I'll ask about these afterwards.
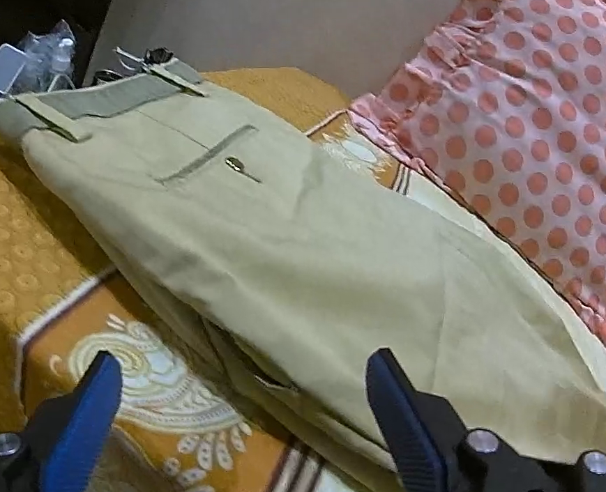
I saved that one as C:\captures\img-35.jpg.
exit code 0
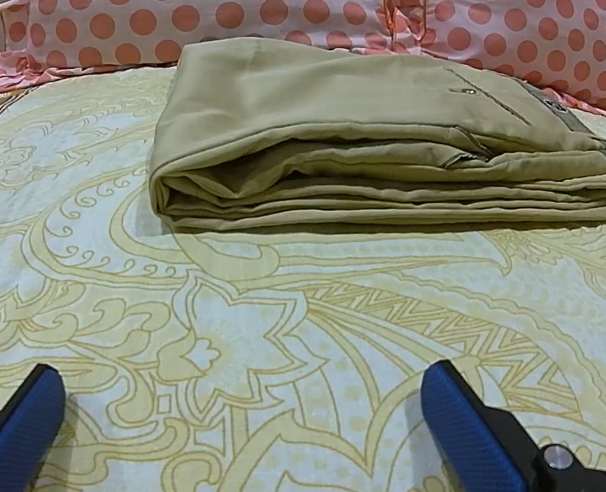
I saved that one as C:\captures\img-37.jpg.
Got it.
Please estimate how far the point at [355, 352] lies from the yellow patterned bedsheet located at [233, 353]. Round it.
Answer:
About 0.04 meters apart.
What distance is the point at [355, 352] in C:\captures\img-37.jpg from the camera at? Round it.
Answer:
Its depth is about 0.13 meters.
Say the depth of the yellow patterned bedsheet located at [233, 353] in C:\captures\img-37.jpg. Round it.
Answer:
Looks like 0.12 meters.
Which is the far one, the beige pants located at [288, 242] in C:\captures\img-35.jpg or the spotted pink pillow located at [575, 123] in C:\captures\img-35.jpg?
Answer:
Farther: the spotted pink pillow
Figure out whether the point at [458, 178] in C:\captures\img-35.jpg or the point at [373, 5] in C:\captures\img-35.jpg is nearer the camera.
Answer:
Going with the point at [458, 178] in C:\captures\img-35.jpg.
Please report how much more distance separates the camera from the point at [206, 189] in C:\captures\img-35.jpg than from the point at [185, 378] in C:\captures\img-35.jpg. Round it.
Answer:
Estimated 0.06 meters.
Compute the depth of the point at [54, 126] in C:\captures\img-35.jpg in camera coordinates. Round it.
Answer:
Roughly 0.16 meters from the viewpoint.
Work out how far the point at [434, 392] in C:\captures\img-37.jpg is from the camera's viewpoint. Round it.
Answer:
Roughly 0.10 meters.
